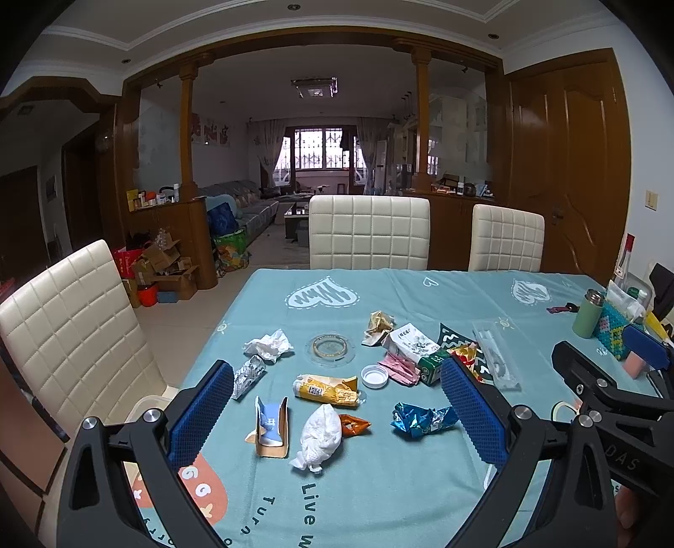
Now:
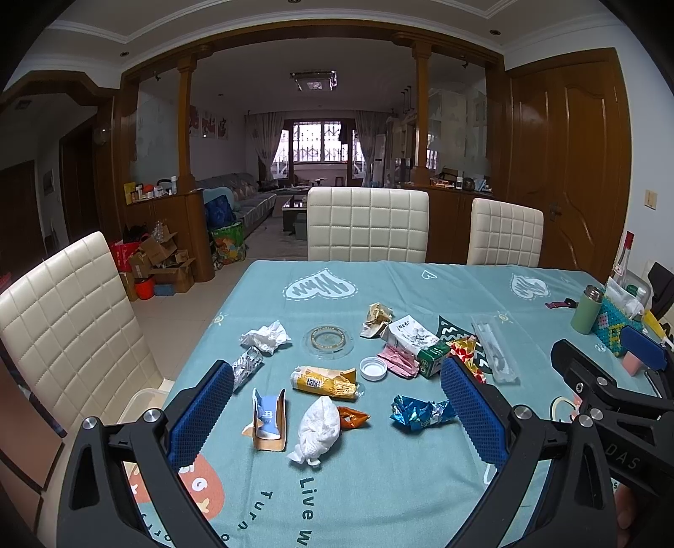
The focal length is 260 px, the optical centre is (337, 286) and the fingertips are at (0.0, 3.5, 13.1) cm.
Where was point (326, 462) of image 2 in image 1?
[328, 469]
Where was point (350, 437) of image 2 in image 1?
[351, 444]
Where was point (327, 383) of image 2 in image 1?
[329, 391]
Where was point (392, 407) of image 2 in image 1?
[393, 414]
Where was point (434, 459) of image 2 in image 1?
[435, 465]
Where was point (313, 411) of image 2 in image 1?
[315, 418]
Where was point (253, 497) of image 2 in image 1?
[256, 503]
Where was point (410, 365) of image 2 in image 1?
[410, 373]
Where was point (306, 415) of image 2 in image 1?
[308, 423]
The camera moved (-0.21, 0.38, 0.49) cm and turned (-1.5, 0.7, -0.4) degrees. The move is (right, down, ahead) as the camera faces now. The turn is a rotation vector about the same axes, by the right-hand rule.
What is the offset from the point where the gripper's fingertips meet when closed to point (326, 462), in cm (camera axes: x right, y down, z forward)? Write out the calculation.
In image 1: (328, 469)
Lens distortion: too large to triangulate
Depth ≈ 24.0 cm
Right of the camera ≈ -1.2 cm
Down from the camera ≈ 19.7 cm
From the fingertips = (right, down, depth) - fingertips = (-1.2, 19.7, 24.0) - (0.0, 3.5, 13.1) = (-1.2, 16.2, 10.9) cm
Between the fingers? no
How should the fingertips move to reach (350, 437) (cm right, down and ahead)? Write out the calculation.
In image 1: (351, 444)
Lens distortion: too large to triangulate
Depth ≈ 27.2 cm
Right of the camera ≈ 1.5 cm
Down from the camera ≈ 18.0 cm
From the fingertips = (right, down, depth) - fingertips = (1.5, 18.0, 27.2) - (0.0, 3.5, 13.1) = (1.5, 14.5, 14.1) cm
Between the fingers? no
